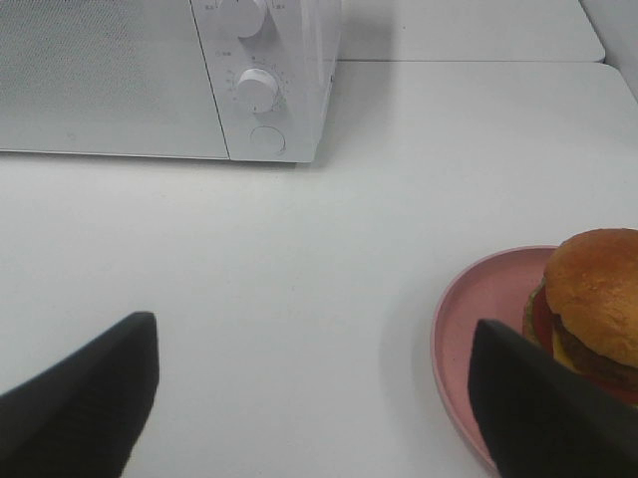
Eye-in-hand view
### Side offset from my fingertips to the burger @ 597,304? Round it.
13 centimetres right

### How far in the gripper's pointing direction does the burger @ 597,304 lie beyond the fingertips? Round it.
approx. 12 centimetres

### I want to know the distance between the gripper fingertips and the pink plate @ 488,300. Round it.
approx. 30 centimetres

